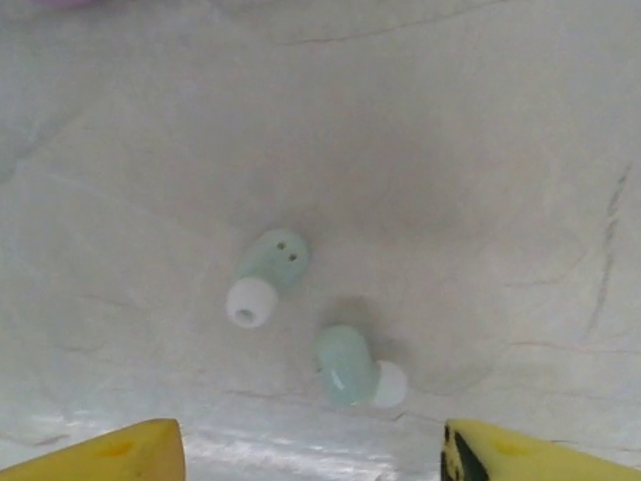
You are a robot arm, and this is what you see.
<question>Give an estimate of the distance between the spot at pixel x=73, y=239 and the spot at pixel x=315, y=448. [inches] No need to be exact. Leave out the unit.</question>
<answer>4</answer>
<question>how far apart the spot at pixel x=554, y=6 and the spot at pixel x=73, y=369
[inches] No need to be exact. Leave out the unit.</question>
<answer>6</answer>
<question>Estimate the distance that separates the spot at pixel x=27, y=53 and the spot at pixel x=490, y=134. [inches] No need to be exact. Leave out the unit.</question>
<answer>5</answer>
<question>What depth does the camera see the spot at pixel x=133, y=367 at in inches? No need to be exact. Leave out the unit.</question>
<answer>6</answer>
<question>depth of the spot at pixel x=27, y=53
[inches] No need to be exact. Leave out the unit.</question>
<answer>6</answer>
